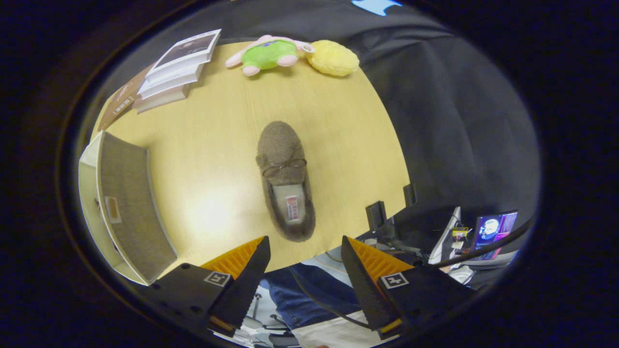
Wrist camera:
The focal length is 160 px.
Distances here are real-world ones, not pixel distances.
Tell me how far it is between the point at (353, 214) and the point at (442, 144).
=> 788 mm
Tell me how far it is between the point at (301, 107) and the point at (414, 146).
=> 858 mm
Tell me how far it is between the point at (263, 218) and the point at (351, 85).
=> 509 mm
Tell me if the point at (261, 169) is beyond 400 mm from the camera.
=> no
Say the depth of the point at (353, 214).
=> 373 mm
